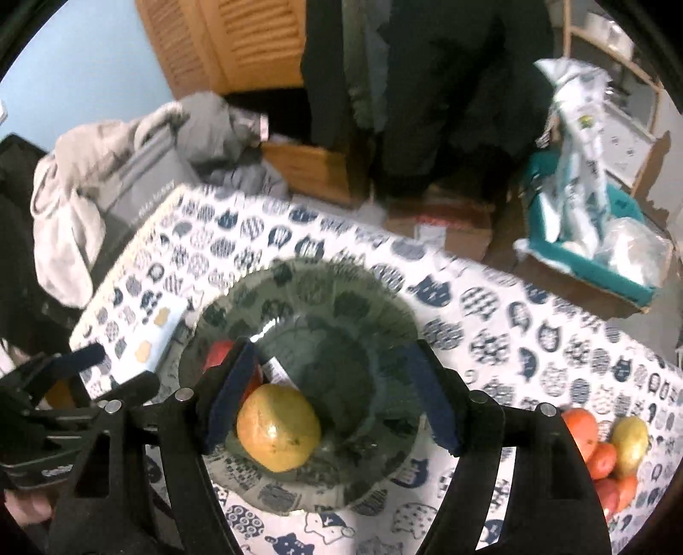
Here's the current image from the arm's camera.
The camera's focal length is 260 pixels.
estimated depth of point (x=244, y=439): 174 millimetres
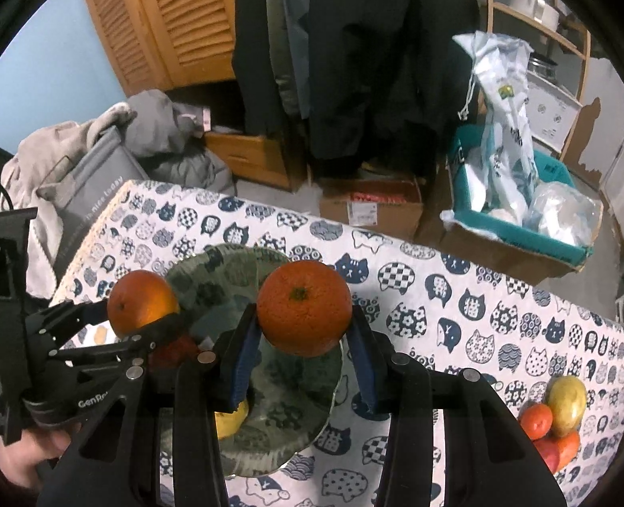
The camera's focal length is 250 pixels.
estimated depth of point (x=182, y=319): 160 millimetres
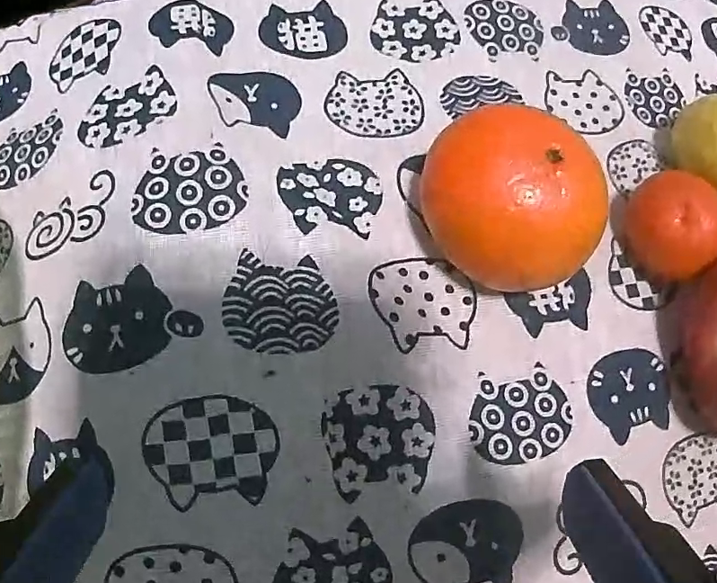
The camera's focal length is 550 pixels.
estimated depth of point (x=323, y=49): 224 millimetres
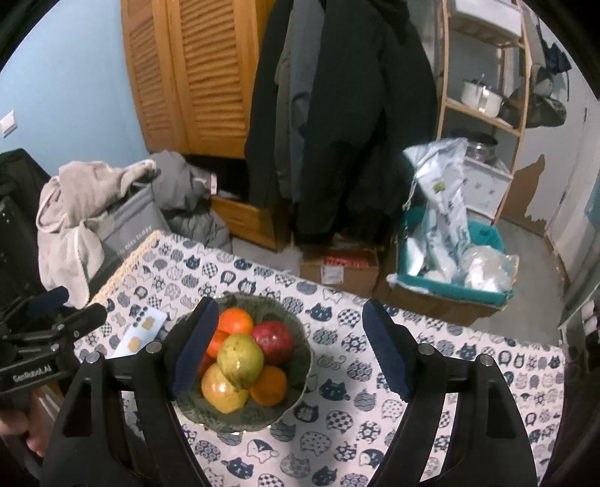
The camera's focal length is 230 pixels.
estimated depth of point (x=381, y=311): 99 millimetres
